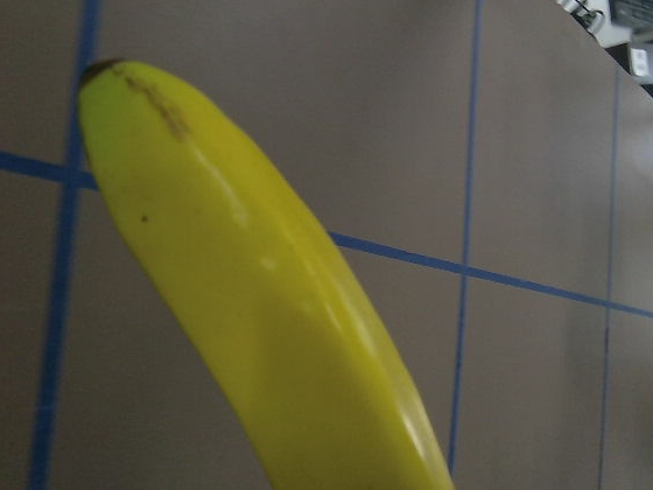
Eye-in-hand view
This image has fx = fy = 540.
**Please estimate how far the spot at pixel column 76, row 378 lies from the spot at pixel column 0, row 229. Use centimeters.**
The straight-line distance between the spot at pixel column 76, row 378 and the spot at pixel column 0, row 229 is 9.7 centimeters.

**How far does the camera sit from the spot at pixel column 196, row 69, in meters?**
The distance from the camera to the spot at pixel column 196, row 69 is 0.383 meters.

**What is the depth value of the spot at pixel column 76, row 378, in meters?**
Looking through the camera, the spot at pixel column 76, row 378 is about 0.328 meters away.

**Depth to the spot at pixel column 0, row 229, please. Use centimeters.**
Relative to the camera, the spot at pixel column 0, row 229 sits at a depth of 30.4 centimeters.

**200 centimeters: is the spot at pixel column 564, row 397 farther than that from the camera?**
no

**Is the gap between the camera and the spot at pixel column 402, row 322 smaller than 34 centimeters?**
no

